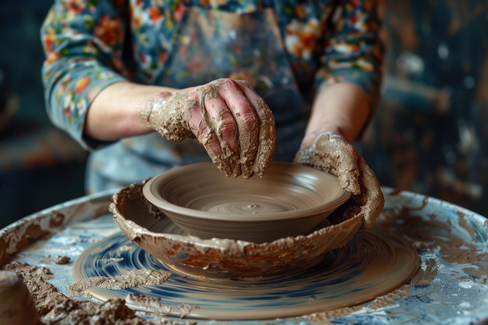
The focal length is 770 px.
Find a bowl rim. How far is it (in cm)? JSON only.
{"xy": [236, 217], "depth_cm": 84.8}
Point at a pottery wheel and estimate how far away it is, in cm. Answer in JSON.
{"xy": [261, 298], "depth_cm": 84.6}
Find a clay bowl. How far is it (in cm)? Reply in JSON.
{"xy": [224, 250], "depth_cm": 80.7}
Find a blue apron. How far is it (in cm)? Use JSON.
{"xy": [217, 60], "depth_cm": 120.7}
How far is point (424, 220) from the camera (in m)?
1.09
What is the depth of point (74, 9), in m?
1.16
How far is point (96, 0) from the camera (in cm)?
116.0
